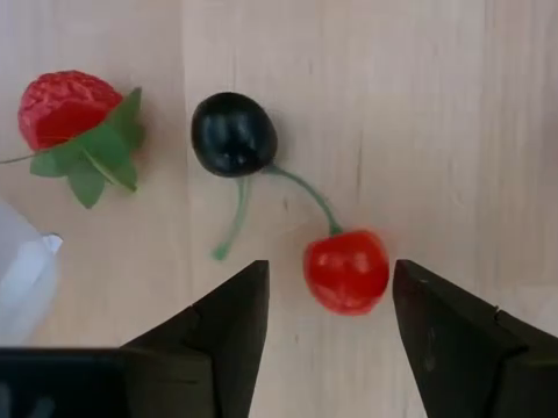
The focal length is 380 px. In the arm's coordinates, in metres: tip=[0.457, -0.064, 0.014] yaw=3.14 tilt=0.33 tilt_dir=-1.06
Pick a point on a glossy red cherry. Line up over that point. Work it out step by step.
Glossy red cherry: pixel (345, 269)
Where the gripper would land: (334, 278)
Gap right in the image ~ 0.004 m
Gap up in the image ~ 0.004 m
Image right, in the arm's axes = (cos(yaw), sin(yaw)) = (cos(3.14), sin(3.14)) = (-1.000, 0.002)
Image up, in the arm's axes = (-sin(yaw), cos(yaw)) = (-0.002, -1.000)
Move = gap right * image right + gap up * image up = 0.004 * (-1.000, 0.002) + 0.004 * (-0.002, -1.000) = (-0.004, -0.004) m
New position = tip + move = (0.457, -0.064) + (-0.004, -0.004) = (0.453, -0.068) m
Distance to move = sqrt((-0.004)**2 + (-0.004)**2) = 0.006 m
Lined up to begin with (within 0.02 m)? 0.006 < 0.02, so yes
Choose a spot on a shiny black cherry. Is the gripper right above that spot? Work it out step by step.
Shiny black cherry: pixel (235, 134)
Where the gripper would land: (334, 278)
Gap right in the image ~ -0.026 m
Gap up in the image ~ 0.041 m
Image right, in the arm's axes = (cos(yaw), sin(yaw)) = (cos(3.14), sin(3.14)) = (-1.000, 0.002)
Image up, in the arm's axes = (-sin(yaw), cos(yaw)) = (-0.002, -1.000)
Move = gap right * image right + gap up * image up = -0.026 * (-1.000, 0.002) + 0.041 * (-0.002, -1.000) = (0.026, -0.041) m
New position = tip + move = (0.457, -0.064) + (0.026, -0.041) = (0.483, -0.105) m
Distance to move = sqrt(0.026**2 + (-0.041)**2) = 0.049 m
Lined up (within 0.02 m)? 0.049 >= 0.02, so no
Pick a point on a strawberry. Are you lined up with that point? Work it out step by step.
Strawberry: pixel (70, 112)
Where the gripper would land: (334, 278)
Gap right in the image ~ -0.072 m
Gap up in the image ~ 0.048 m
Image right, in the arm's axes = (cos(yaw), sin(yaw)) = (cos(3.14), sin(3.14)) = (-1.000, 0.002)
Image up, in the arm's axes = (-sin(yaw), cos(yaw)) = (-0.002, -1.000)
Move = gap right * image right + gap up * image up = -0.072 * (-1.000, 0.002) + 0.048 * (-0.002, -1.000) = (0.072, -0.048) m
New position = tip + move = (0.457, -0.064) + (0.072, -0.048) = (0.529, -0.112) m
Distance to move = sqrt(0.072**2 + (-0.048)**2) = 0.087 m
Lined up (within 0.02 m)? 0.087 >= 0.02, so no
